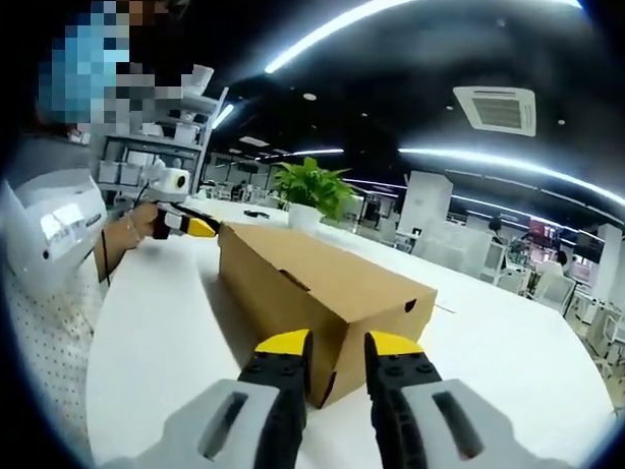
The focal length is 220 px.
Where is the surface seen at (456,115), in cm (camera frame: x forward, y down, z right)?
(211.1, -167.5, 194.8)

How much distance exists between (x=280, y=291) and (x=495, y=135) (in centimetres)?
356.0

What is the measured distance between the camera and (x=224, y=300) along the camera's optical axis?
10.68 inches

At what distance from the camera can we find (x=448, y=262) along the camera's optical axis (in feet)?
3.353

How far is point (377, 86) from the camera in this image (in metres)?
2.282

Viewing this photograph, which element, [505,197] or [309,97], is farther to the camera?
[505,197]

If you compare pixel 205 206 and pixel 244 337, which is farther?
pixel 205 206

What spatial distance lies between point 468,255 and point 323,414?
1.180m

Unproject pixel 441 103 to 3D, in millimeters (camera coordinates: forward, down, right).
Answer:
(2031, -1748, 1644)

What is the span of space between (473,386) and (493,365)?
0.077 meters

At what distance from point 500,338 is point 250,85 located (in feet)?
13.533

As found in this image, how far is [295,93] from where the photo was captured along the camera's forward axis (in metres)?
2.997

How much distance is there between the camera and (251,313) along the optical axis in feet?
0.738

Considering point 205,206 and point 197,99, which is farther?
point 197,99

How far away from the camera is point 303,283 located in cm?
16.2

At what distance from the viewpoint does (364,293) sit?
0.552 feet

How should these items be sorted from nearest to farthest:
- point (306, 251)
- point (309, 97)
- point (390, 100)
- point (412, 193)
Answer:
point (306, 251), point (390, 100), point (309, 97), point (412, 193)

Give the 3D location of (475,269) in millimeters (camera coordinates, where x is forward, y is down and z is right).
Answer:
(889, 188, 869)

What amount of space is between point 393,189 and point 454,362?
5.690 m

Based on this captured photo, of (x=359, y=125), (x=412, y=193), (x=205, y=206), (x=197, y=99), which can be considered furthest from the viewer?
(x=412, y=193)

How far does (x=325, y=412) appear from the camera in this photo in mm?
128

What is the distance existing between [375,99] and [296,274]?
3.288 meters

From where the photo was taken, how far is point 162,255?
340 mm
